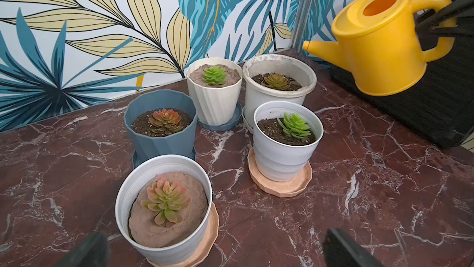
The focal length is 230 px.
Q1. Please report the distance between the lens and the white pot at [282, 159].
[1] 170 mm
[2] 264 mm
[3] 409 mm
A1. [3]

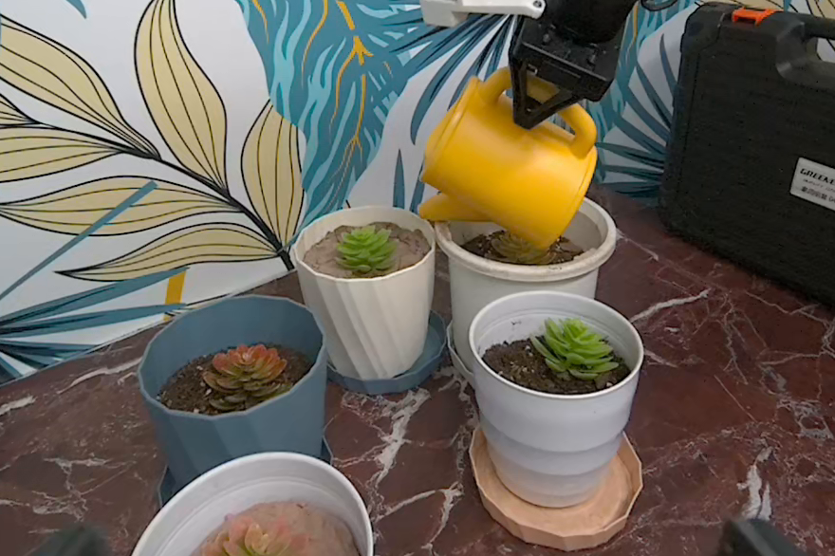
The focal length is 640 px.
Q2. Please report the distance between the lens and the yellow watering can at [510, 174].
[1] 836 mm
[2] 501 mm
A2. [2]

